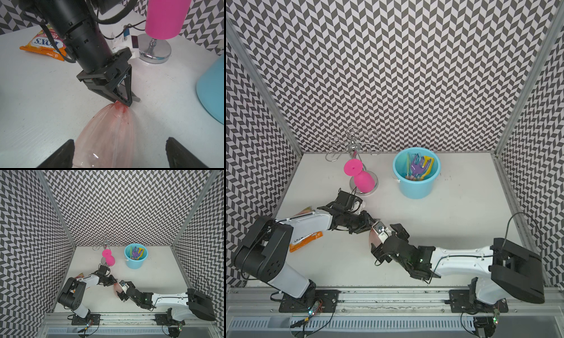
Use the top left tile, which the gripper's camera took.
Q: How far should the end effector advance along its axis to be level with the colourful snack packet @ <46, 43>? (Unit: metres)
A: It's 0.251 metres.
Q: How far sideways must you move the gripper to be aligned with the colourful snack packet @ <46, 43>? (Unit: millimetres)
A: It's 217 millimetres to the left.
